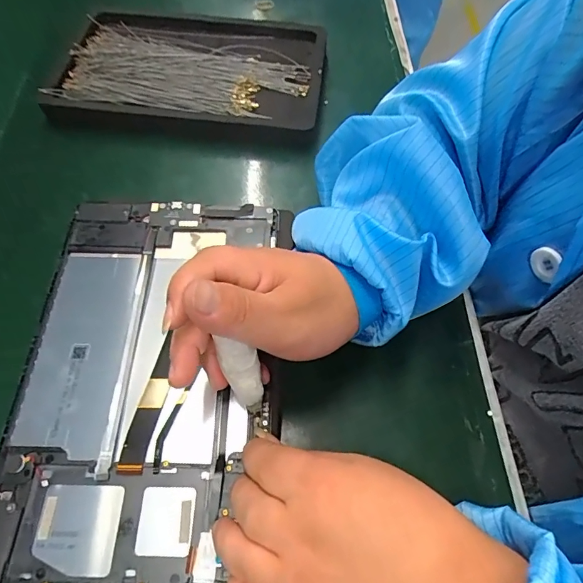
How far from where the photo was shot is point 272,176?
1.227ft

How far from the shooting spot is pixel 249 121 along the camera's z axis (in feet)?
1.264

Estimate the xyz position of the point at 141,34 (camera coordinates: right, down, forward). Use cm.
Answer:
(-16.4, -28.1, 47.5)

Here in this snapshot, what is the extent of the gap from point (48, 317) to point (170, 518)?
0.490 ft

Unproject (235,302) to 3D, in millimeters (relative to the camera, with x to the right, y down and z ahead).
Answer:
(-24, 5, 185)

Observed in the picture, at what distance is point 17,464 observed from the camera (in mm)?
228

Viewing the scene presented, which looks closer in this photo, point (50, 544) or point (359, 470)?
point (359, 470)

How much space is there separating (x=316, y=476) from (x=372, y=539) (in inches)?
1.28

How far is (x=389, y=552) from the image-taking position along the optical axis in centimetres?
16.2

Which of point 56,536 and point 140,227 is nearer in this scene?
point 56,536

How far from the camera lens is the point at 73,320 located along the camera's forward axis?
0.903 ft

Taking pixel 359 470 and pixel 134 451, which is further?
pixel 134 451

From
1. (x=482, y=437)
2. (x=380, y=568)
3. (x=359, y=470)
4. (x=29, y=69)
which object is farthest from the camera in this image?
(x=29, y=69)

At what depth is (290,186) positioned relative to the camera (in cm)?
36.7

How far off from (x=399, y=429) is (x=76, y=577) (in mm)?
194

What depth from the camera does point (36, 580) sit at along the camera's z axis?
0.670 feet

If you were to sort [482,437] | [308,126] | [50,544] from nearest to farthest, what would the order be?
[50,544], [482,437], [308,126]

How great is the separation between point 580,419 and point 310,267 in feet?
0.530

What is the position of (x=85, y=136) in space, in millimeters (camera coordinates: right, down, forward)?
(-182, -136, 380)

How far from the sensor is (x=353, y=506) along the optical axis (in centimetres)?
16.9

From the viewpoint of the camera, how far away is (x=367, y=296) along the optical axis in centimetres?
23.1

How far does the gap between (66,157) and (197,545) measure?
13.07 inches

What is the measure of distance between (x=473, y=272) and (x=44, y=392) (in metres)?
0.253
